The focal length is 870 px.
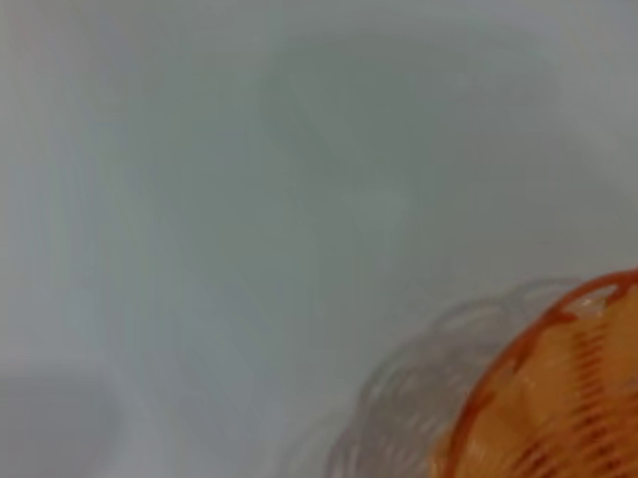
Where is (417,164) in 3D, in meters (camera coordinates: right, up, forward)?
(0.033, 0.025, 0.297)

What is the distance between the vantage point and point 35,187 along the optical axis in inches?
9.96

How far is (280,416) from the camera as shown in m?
0.247

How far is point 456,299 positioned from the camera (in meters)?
0.280

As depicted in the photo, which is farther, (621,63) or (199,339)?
(621,63)

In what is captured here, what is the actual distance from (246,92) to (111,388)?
4.26 inches

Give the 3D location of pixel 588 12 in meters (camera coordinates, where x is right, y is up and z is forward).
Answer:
(0.105, 0.089, 0.350)

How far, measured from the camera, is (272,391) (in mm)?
250

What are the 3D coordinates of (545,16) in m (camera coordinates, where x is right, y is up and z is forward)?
(0.086, 0.085, 0.342)

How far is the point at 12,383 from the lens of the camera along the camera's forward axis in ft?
0.751

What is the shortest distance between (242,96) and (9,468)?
0.445 ft

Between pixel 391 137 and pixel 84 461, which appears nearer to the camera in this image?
pixel 84 461

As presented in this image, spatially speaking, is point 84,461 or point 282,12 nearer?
point 84,461

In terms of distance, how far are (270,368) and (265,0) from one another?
13.2 cm

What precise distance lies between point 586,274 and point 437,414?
0.077 m

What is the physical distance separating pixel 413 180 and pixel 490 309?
0.162ft

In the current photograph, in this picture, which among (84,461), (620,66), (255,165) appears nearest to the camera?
(84,461)

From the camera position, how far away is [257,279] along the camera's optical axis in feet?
0.862

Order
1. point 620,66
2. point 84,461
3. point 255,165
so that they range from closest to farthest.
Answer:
point 84,461
point 255,165
point 620,66

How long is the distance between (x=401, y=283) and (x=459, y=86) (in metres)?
0.082

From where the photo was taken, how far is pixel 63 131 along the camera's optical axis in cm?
26.3

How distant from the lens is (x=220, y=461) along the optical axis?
23.8cm

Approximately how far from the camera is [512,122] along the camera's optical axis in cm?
31.6
